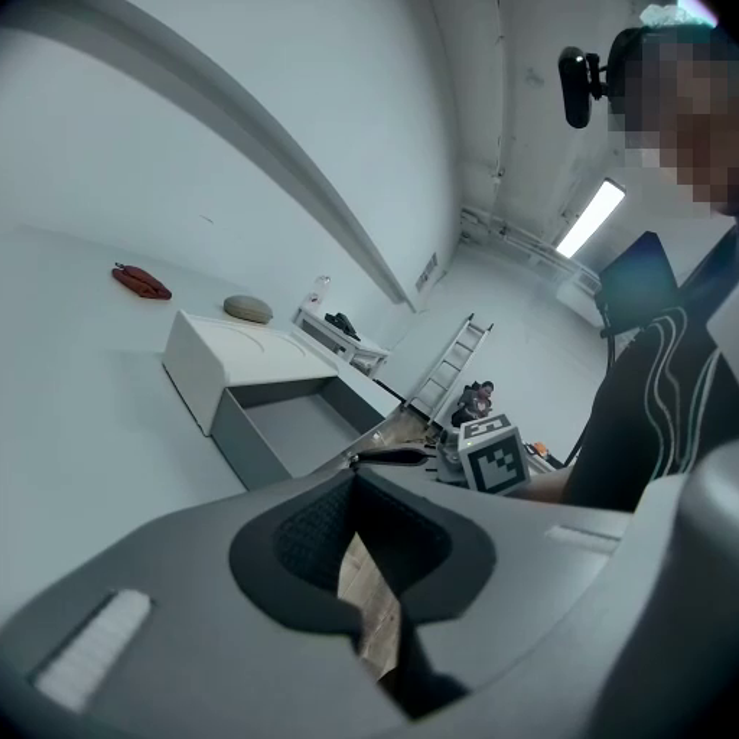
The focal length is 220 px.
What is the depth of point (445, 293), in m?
3.390
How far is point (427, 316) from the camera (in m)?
3.472
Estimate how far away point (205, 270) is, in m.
0.860
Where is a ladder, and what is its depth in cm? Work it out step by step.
Pixel: (462, 345)
Edge pixels: (420, 411), (480, 328)
Size in pixels = √((480 - 420)² + (411 - 328)²) = 102 px
Physical size ≈ 164.2 cm
Depth = focal length · physical size / size in pixels = 220 · 164.2 / 102 = 354.2 cm
